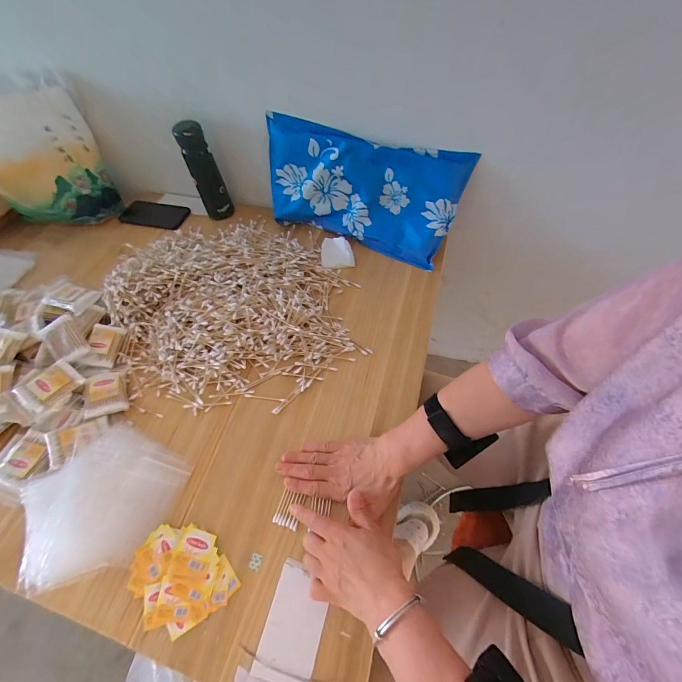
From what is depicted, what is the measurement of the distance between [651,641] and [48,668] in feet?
4.01

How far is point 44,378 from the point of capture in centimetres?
47.9

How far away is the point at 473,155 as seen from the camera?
0.51 metres

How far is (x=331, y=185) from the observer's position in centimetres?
59.3

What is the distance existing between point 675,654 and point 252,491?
39.7cm

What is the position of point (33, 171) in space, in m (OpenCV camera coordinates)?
(-0.622, -0.343, 0.655)

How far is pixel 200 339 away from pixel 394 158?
0.43m

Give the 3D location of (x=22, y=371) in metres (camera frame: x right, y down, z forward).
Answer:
(-0.504, 0.048, 0.513)

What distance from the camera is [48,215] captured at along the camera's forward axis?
69.9 centimetres

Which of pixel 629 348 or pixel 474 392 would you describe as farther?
pixel 474 392

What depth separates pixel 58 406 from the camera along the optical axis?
48.5 cm

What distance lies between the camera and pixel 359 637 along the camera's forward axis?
1.160ft

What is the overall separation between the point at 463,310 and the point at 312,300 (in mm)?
447

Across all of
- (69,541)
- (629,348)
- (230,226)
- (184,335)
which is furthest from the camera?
(230,226)

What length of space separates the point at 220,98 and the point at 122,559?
72.4cm

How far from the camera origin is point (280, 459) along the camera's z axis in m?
0.45

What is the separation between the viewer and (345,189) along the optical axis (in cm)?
59.1

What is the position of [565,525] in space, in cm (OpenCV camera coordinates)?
(17.8, 14.6, 25.7)

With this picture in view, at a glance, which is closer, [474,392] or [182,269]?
[474,392]

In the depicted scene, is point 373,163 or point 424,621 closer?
point 424,621

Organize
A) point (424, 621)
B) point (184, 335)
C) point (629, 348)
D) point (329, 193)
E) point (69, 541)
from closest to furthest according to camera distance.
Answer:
1. point (629, 348)
2. point (424, 621)
3. point (69, 541)
4. point (184, 335)
5. point (329, 193)

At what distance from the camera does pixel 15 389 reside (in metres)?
0.47

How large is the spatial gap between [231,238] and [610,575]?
679mm
